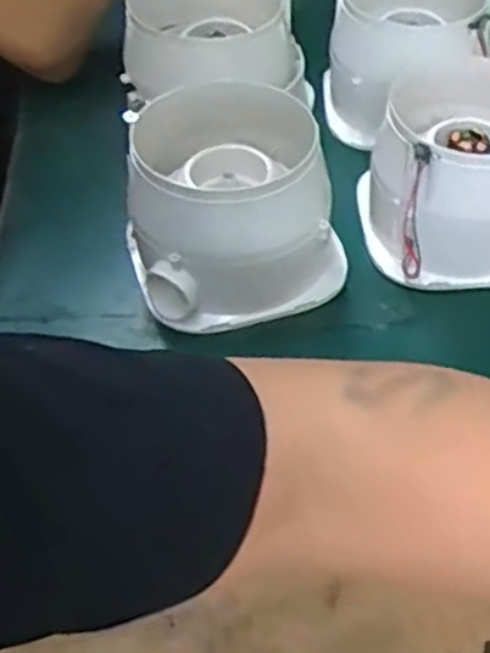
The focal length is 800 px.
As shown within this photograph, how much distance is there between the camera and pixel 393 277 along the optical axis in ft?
1.74

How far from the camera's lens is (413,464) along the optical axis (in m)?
0.26

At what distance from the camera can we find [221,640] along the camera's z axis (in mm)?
375

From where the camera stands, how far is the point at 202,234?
18.73 inches

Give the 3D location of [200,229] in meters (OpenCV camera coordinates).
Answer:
(-0.024, -0.057, 0.474)

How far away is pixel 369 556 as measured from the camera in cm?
27.4

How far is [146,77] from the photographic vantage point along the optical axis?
1.976 feet

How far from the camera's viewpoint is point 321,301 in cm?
52.4

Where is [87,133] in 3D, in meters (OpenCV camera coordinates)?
(-0.120, -0.151, 0.647)

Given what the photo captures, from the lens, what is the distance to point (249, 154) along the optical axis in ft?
1.70

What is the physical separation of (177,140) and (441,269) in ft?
0.65

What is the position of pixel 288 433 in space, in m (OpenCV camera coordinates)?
(0.015, 0.034, 0.254)

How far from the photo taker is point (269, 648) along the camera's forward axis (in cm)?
37.7
